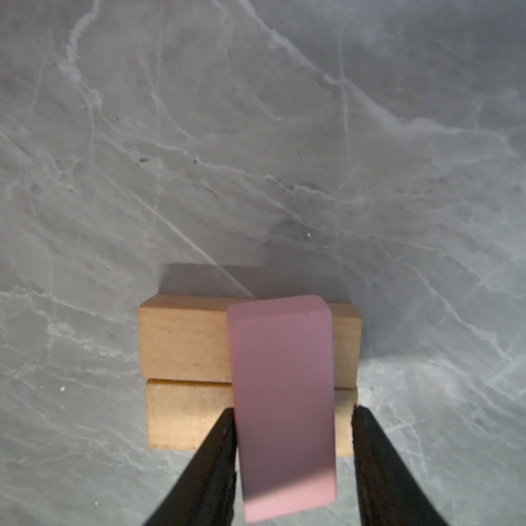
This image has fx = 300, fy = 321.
**Up or down in my own frame, to aim at the pink bar at (280, 331)? Tell me briefly.**
Up, in its own frame.

**How big is the sideways gap from the hand to the pink bar at (280, 331), and which way? Tell me briefly.**
It's 0.3 centimetres to the left.

